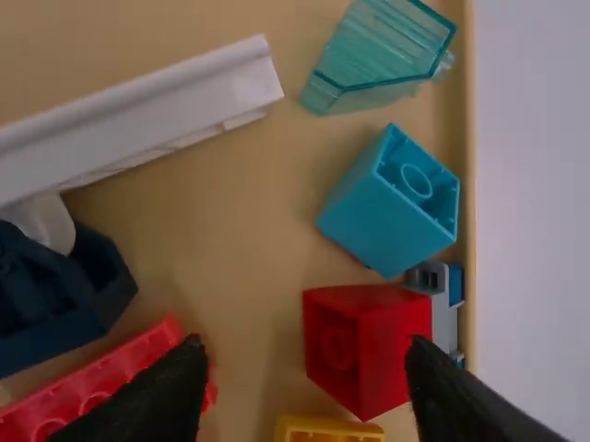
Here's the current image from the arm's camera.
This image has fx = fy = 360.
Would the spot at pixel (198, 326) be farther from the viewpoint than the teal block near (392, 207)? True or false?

True.

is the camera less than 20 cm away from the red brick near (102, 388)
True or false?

True.

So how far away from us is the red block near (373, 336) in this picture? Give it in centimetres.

I'd estimate 10.4 cm.

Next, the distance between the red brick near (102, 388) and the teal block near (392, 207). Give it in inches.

approx 4.2 in

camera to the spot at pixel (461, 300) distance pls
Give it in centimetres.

About 12.6 cm.

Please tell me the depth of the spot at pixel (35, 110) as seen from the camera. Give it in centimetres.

The depth is 11.5 cm.

